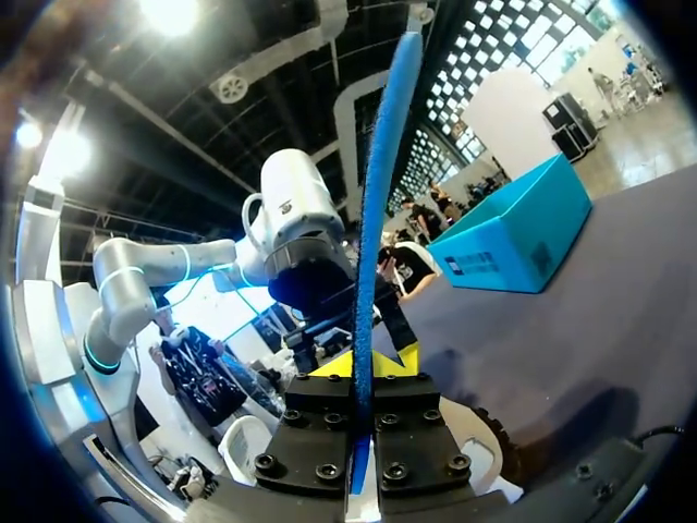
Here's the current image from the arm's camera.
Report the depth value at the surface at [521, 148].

398 cm

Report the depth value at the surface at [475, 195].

640 cm

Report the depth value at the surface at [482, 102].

404 cm

